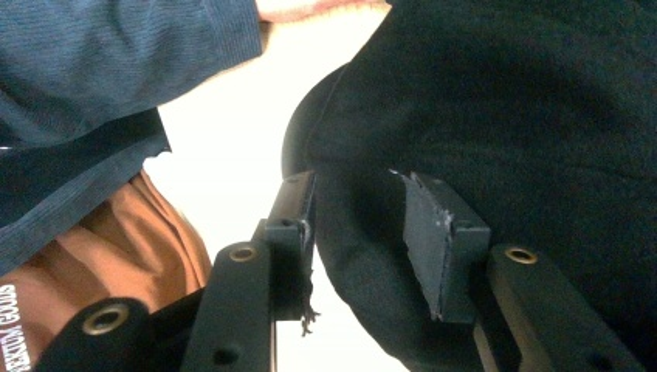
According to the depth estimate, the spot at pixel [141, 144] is 43 cm from the camera.
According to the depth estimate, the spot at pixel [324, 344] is 37 cm from the camera.
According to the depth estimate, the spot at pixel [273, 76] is 36 cm from the camera.
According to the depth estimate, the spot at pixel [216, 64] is 34 cm from the camera.
